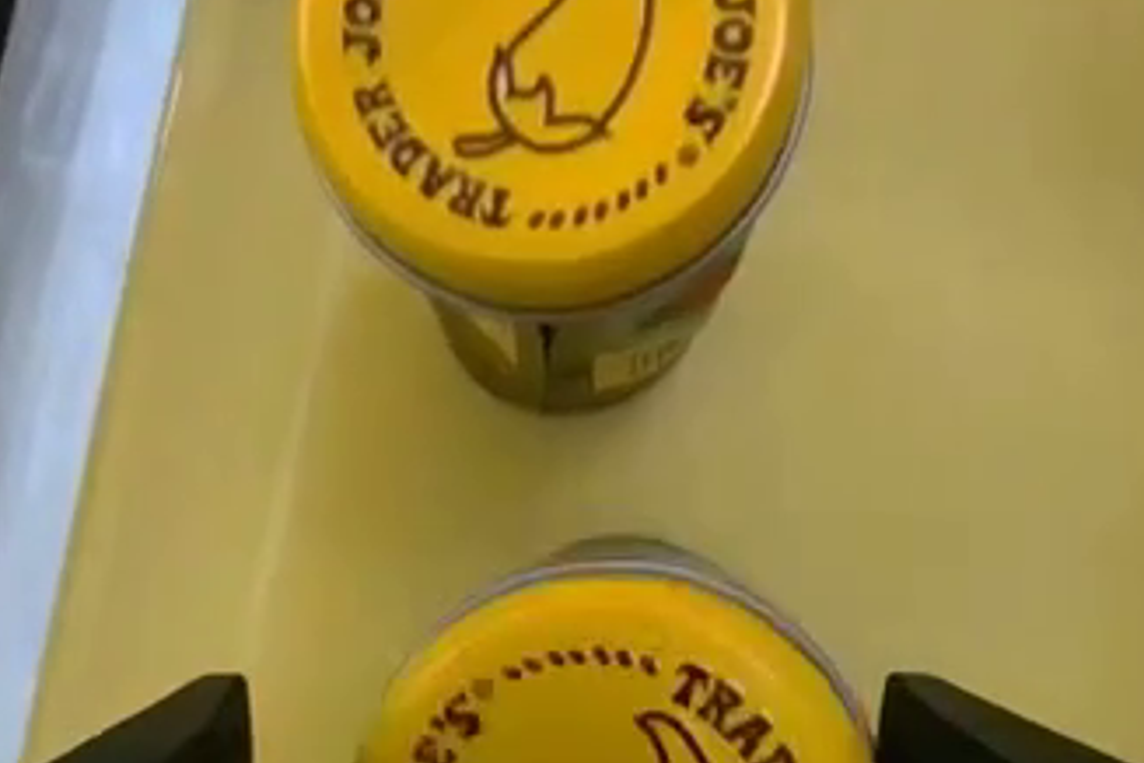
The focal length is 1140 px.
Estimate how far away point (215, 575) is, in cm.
21.9
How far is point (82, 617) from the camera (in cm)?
22.2
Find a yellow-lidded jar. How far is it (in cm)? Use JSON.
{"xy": [547, 36], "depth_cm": 10.1}
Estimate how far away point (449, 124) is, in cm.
10.3
